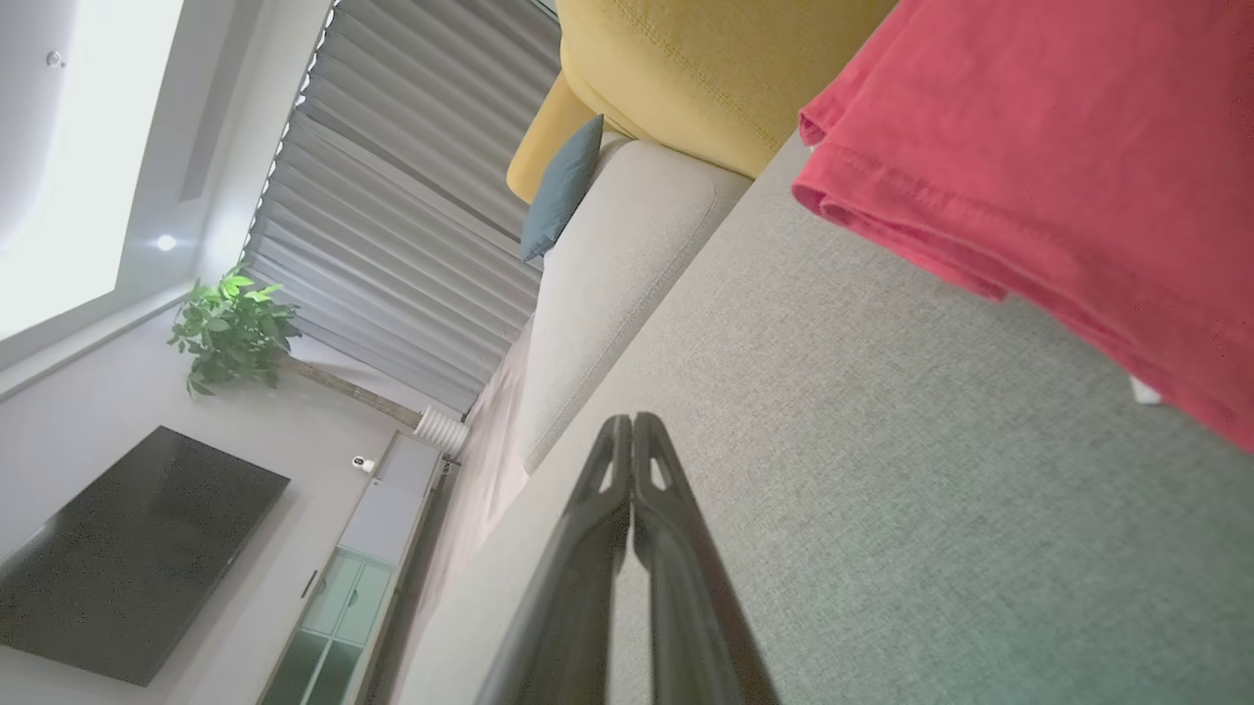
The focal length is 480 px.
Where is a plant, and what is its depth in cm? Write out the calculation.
Location: (231, 327)
Endpoints: (226, 274), (240, 382)
Size in the image = √((240 − 226)² + (382 − 274)²) = 109 px
Real size ≈ 71.3 cm
Depth = focal length × real size ÷ size in the image = 480 × 71.3 ÷ 109 = 314.0 cm
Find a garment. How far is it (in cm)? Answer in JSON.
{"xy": [1058, 166], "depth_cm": 11.0}
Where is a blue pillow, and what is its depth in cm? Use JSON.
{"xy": [563, 186], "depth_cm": 166.3}
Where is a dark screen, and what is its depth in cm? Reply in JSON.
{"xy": [127, 548], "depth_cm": 203.6}
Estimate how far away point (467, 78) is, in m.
3.189
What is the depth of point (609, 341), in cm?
67.9
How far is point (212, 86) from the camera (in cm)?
277.3
